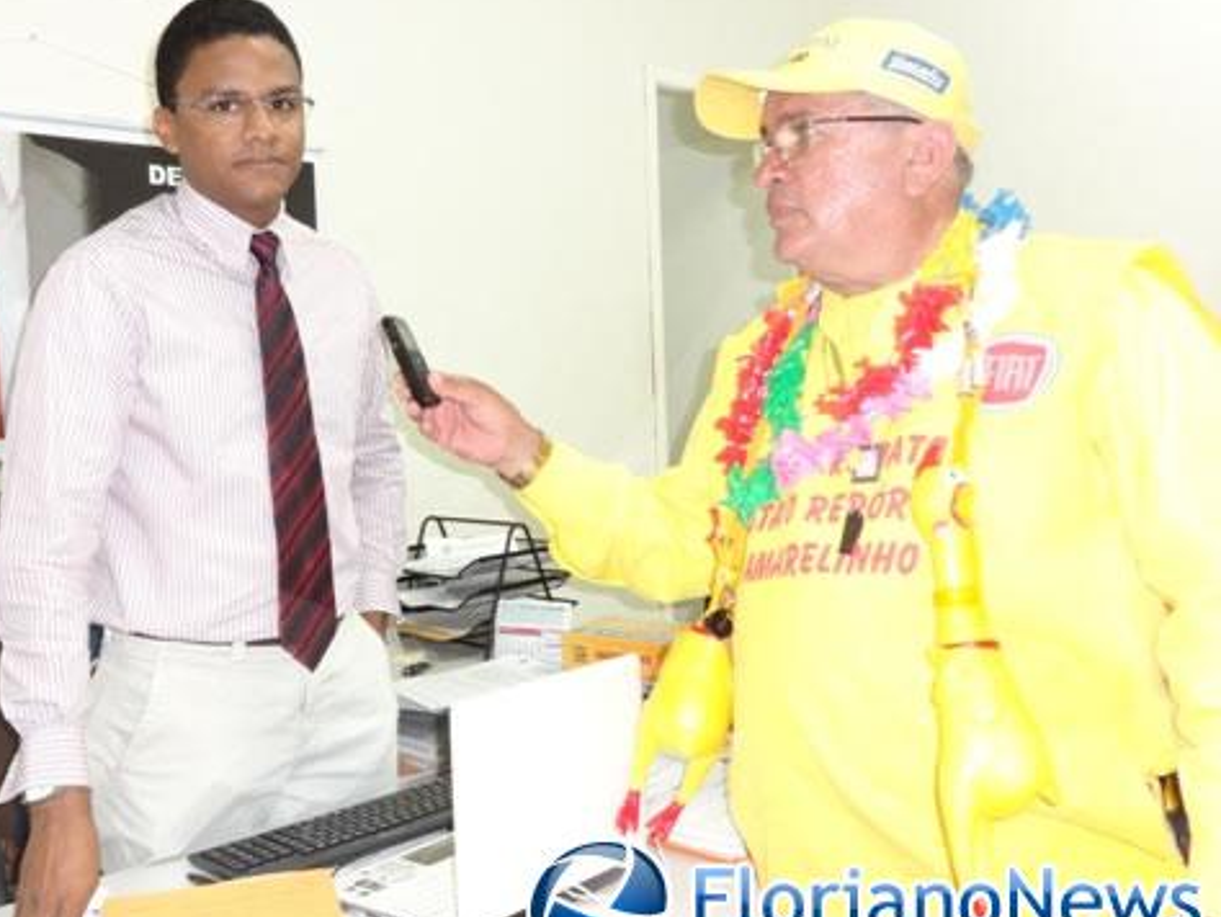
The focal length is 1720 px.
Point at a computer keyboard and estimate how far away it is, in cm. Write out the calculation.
Location: (336, 833)
Edge pixels: (197, 869), (452, 802)
Size in pixels = √((452 − 197)² + (869 − 802)²) = 264 px
Actual size ≈ 27.8 cm
Depth = focal length × actual size / size in pixels = 1720 × 27.8 / 264 = 181.1 cm
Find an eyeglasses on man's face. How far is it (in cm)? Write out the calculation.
Location: (807, 130)
Edge pixels: (756, 148), (918, 117)
Size in pixels = √((918 − 756)² + (148 − 117)²) = 165 px
Actual size ≈ 16.2 cm
Depth = focal length × actual size / size in pixels = 1720 × 16.2 / 165 = 168.9 cm
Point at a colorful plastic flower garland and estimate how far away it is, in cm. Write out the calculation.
Location: (871, 382)
Edge pixels: (727, 475), (1026, 220)
Size in pixels = √((1026 − 727)² + (475 − 220)²) = 393 px
Actual size ≈ 37.3 cm
Depth = focal length × actual size / size in pixels = 1720 × 37.3 / 393 = 163.2 cm
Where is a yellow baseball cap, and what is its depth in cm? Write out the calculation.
Location: (851, 70)
Edge pixels: (696, 91), (967, 68)
Size in pixels = √((967 − 696)² + (91 − 68)²) = 272 px
Actual size ≈ 25.9 cm
Depth = focal length × actual size / size in pixels = 1720 × 25.9 / 272 = 163.8 cm
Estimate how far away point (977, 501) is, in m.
1.490
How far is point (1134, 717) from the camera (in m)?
1.479
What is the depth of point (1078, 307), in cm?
149.6
